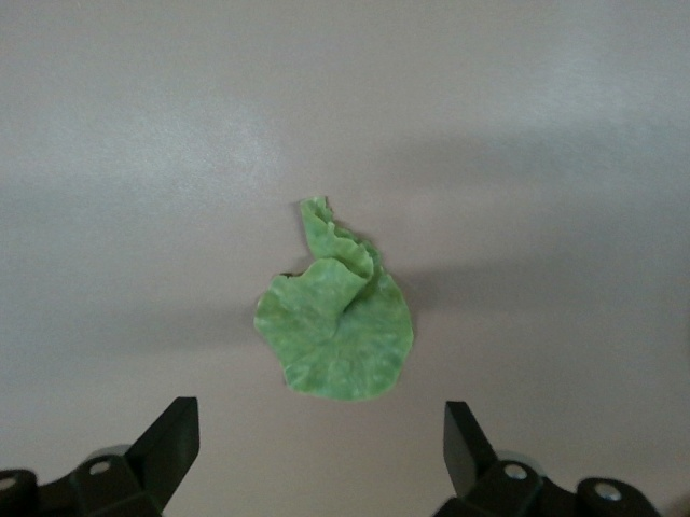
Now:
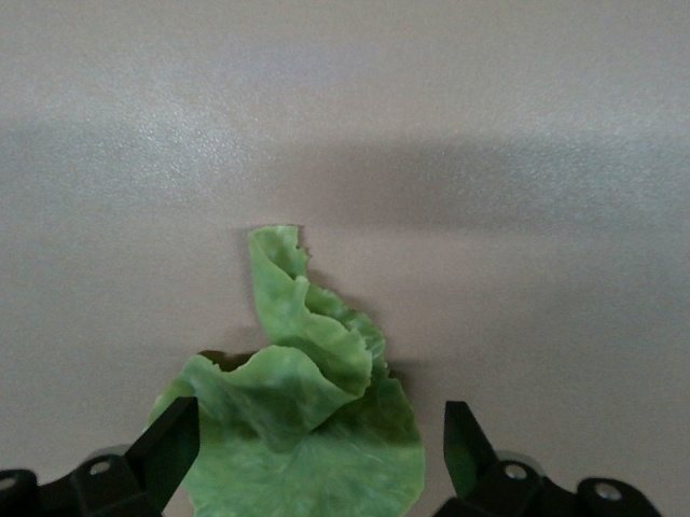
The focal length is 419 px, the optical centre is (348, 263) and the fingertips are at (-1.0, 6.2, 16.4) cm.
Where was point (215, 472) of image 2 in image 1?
[294, 339]
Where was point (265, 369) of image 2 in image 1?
[317, 272]
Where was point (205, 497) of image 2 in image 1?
[290, 358]
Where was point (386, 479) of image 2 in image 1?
[391, 337]
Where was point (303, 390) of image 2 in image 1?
[338, 280]
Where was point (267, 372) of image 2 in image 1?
[318, 273]
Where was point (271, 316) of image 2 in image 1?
[316, 246]
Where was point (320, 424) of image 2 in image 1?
[350, 304]
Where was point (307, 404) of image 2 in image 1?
[342, 288]
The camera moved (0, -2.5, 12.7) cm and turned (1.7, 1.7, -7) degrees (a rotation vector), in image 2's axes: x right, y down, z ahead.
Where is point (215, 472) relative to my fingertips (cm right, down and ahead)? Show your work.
In image 1: (294, 339)
Lens distortion: small
Corrected for the turn = (294, 339) rotated by (-1.7, -1.7, 7) degrees = (271, 344)
Shift in y = 344 − 472 = -128 px
Pixels from centre = 344 − 263 = 81 px
Depth = (focal length × move down − pixels from centre × move ahead) / shift = (419 × (-2.5) − 81 × 12.7) / (-128) = (-1047.5 − 1028.7) / (-128) = -2076.2 / (-128) = 16.2 cm
Right of the camera = (x − centre x) × depth / focal length = (215 − 348) × 16.2 / 419 = -5.1 cm
Down from the camera = (y − centre y) × depth / focal length = (472 − 263) × 16.2 / 419 = 8.1 cm
From the fingertips = (right, down, depth) − fingertips = (-5.1, 8.1, 16.2) − (-1.0, 6.2, 16.4) = (-4.1, 1.9, -0.2) cm
Between the fingers? no
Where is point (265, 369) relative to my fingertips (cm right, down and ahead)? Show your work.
In image 1: (317, 272)
Lens distortion: small
Corrected for the turn = (317, 272) rotated by (-1.7, -1.7, 7) degrees = (303, 280)
Shift in y = 280 − 369 = -89 px
Pixels from centre = 280 − 263 = 17 px
Depth = (focal length × move down − pixels from centre × move ahead) / shift = (419 × (-2.5) − 17 × 12.7) / (-89) = (-1047.5 − 215.9) / (-89) = -1263.4 / (-89) = 14.2 cm
Right of the camera = (x − centre x) × depth / focal length = (265 − 348) × 14.2 / 419 = -2.8 cm
Down from the camera = (y − centre y) × depth / focal length = (369 − 263) × 14.2 / 419 = 3.6 cm
From the fingertips = (right, down, depth) − fingertips = (-2.8, 3.6, 14.2) − (-1.0, 6.2, 16.4) = (-1.8, -2.6, -2.2) cm
Between the fingers? no
